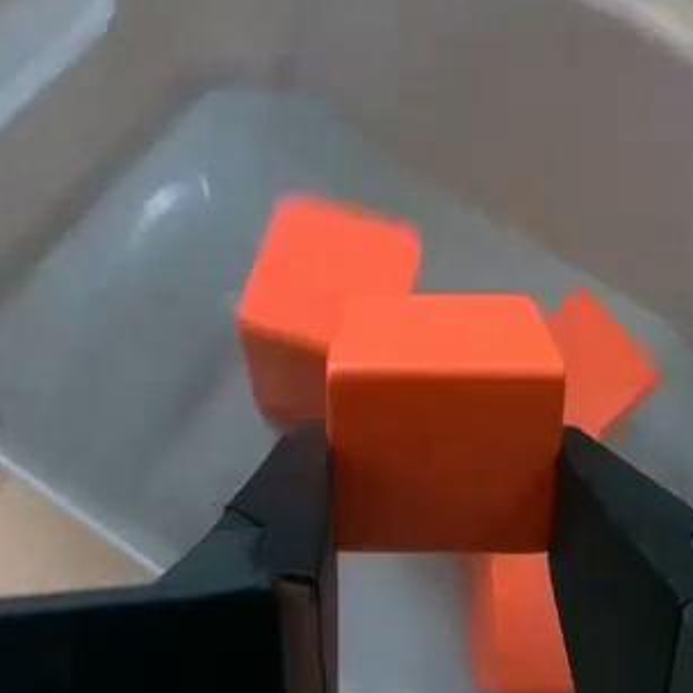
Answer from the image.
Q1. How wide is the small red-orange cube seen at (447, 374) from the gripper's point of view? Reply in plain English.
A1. 2.9 centimeters wide.

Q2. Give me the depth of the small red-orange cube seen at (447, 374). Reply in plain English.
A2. Close to 9.0 centimeters.

